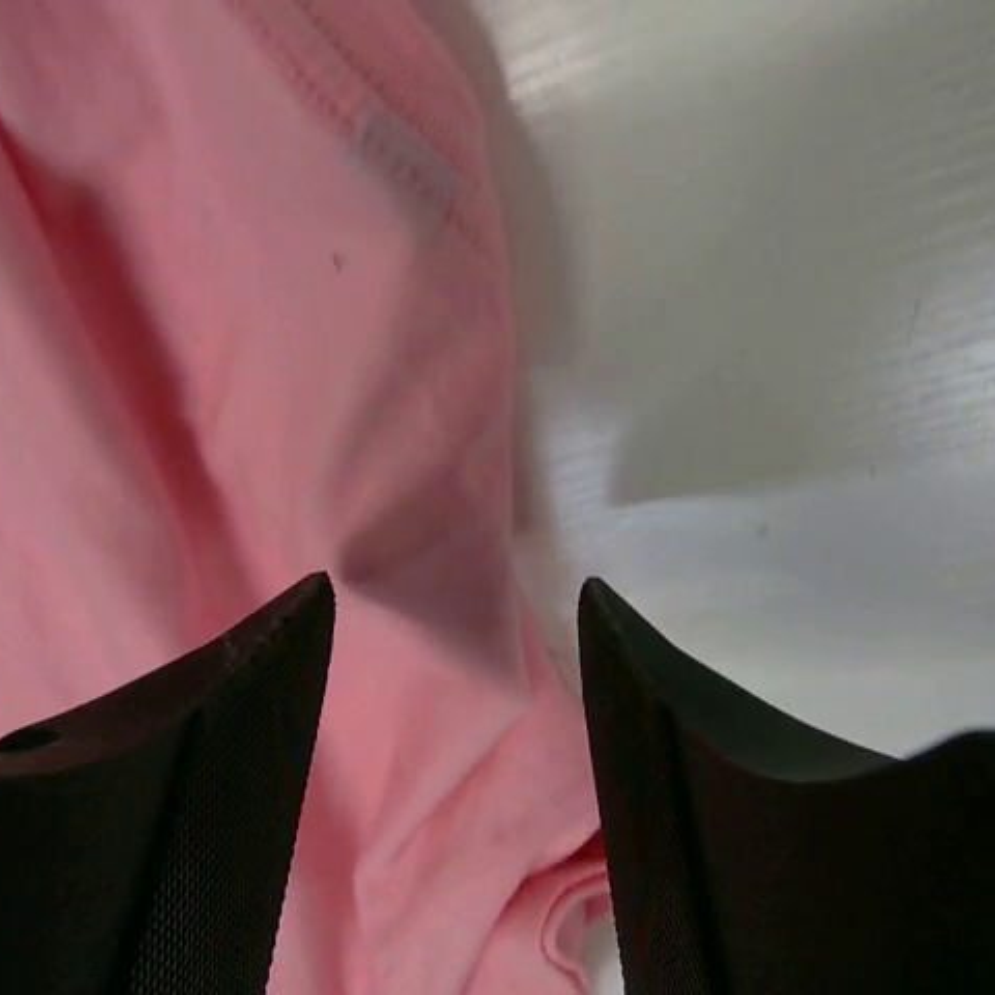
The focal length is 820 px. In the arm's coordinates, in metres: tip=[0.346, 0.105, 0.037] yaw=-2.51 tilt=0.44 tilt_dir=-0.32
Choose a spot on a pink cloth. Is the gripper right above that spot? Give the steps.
Pink cloth: at (160, 340)
Spot straight below the gripper: (475, 552)
Error right in the image ≈ -0.066 m
Error up in the image ≈ 0.036 m
Image right, in the arm's axes = (cos(yaw), sin(yaw)) = (cos(-2.51), sin(-2.51)) = (-0.807, -0.590)
Image up, in the arm's axes = (-sin(yaw), cos(yaw)) = (0.590, -0.807)
Move = error right × image right + error up × image up = -0.066 × (-0.807, -0.590) + 0.036 × (0.590, -0.807) = (0.075, 0.010) m
Target = tip + move = (0.346, 0.105) + (0.075, 0.010) = (0.421, 0.115) m
Length of the move = √(0.075² + 0.010²) = 0.076 m
Lined up (within 0.02 m)? 0.076 ≥ 0.02, so no
